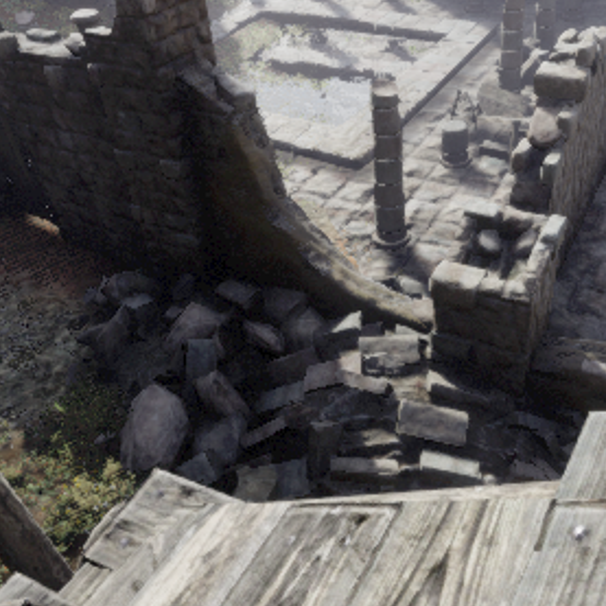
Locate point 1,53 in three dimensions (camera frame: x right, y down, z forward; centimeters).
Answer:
(-492, -415, 1170)

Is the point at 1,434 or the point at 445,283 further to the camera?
the point at 1,434

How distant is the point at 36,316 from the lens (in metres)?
12.9

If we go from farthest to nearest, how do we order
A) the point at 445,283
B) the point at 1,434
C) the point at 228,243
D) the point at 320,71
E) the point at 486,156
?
the point at 320,71 → the point at 486,156 → the point at 228,243 → the point at 1,434 → the point at 445,283

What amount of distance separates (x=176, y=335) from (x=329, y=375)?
8.61 feet

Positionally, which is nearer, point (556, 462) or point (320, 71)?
point (556, 462)

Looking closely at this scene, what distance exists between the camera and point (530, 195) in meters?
10.1

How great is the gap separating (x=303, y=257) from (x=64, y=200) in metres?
5.48

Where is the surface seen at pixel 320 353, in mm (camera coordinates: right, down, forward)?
(298, 705, 10583)

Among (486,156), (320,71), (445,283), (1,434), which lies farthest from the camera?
(320,71)

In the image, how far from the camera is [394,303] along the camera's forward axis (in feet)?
35.8

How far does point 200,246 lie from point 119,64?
314 cm

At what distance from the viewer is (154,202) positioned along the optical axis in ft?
38.4

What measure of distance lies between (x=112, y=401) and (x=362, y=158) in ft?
26.8

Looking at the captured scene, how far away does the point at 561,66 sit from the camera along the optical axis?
10147 mm

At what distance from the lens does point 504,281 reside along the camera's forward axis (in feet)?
28.9

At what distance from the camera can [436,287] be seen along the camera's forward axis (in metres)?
9.20

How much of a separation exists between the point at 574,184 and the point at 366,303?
14.2 feet

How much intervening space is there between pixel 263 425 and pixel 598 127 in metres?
8.29

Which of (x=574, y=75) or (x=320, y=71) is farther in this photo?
(x=320, y=71)

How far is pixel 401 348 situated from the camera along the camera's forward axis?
10.2 meters

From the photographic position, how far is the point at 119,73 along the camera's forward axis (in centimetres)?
1022

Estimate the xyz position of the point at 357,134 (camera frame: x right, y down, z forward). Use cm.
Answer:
(138, -420, 1689)
